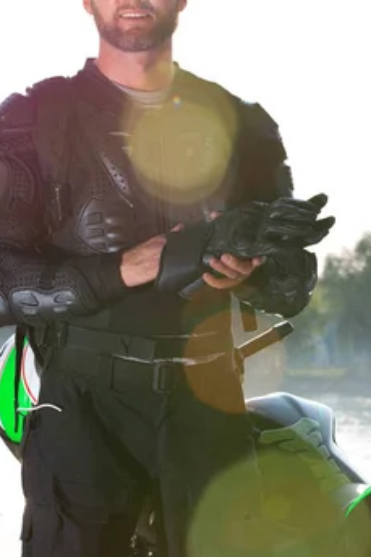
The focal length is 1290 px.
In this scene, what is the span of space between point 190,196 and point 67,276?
47cm

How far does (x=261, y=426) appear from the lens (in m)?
3.91

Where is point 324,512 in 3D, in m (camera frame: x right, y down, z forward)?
(0.40, 0.67, 3.70)

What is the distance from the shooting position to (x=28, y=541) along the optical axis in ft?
12.3

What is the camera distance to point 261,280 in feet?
12.0

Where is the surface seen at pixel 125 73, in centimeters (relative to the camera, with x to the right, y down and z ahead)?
(-18, -61, 382)

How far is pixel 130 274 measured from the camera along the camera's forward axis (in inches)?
137

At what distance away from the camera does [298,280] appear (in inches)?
143

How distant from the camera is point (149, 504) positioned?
3.75 metres

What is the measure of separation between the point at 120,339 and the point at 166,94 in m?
0.77

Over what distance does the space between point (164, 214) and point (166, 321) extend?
31 cm

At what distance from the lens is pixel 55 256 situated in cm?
372

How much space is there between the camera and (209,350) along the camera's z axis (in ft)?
12.3

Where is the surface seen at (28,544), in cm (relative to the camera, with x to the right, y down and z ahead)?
(-45, 77, 375)

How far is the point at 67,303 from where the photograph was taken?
357 cm

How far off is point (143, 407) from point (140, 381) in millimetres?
74

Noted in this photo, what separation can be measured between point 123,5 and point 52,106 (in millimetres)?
359

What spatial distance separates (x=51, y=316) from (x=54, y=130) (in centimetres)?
54
